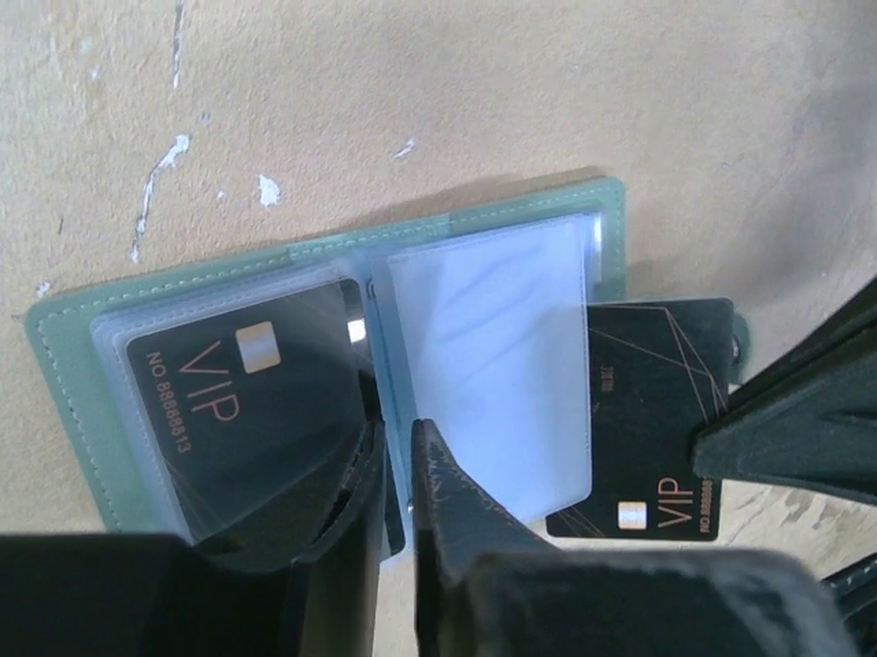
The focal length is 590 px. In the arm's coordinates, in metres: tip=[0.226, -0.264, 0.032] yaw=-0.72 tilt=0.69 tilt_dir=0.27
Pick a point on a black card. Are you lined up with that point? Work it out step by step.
Black card: pixel (659, 341)
Where the gripper would land, going straight down: (368, 403)
Error right in the image ≈ 0.076 m
Error up in the image ≈ 0.018 m
Image right, in the arm's axes = (cos(yaw), sin(yaw)) = (cos(-0.72), sin(-0.72)) = (0.752, -0.659)
Image up, in the arm's axes = (-sin(yaw), cos(yaw)) = (0.659, 0.752)
Move = error right × image right + error up × image up = 0.076 × (0.752, -0.659) + 0.018 × (0.659, 0.752) = (0.069, -0.037) m
Target = tip + move = (0.226, -0.264) + (0.069, -0.037) = (0.295, -0.301) m
Length of the move = √(0.069² + (-0.037)²) = 0.078 m
Lined up (within 0.02 m)? 0.078 ≥ 0.02, so no
